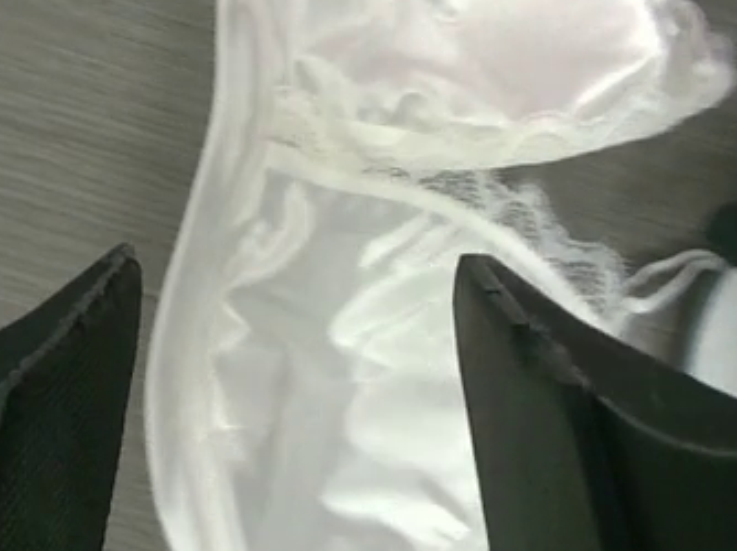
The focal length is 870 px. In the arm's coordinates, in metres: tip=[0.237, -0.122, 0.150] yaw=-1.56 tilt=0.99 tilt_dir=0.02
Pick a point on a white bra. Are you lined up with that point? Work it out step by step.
White bra: at (451, 7)
Going straight down, the gripper lands at: (311, 270)
Offset right in the picture ≈ 0.043 m
Offset up in the picture ≈ 0.080 m
Picture right, in the arm's axes = (cos(yaw), sin(yaw)) = (cos(-1.56), sin(-1.56)) = (0.011, -1.000)
Picture up, in the arm's axes = (-sin(yaw), cos(yaw)) = (1.000, 0.011)
Move = offset right * picture right + offset up * picture up = 0.043 * (0.011, -1.000) + 0.080 * (1.000, 0.011) = (0.080, -0.042) m
Target = tip + move = (0.237, -0.122) + (0.080, -0.042) = (0.317, -0.164) m
Length of the move = sqrt(0.080^2 + (-0.042)^2) = 0.090 m
Lined up (within 0.02 m)? 0.090 >= 0.02, so no
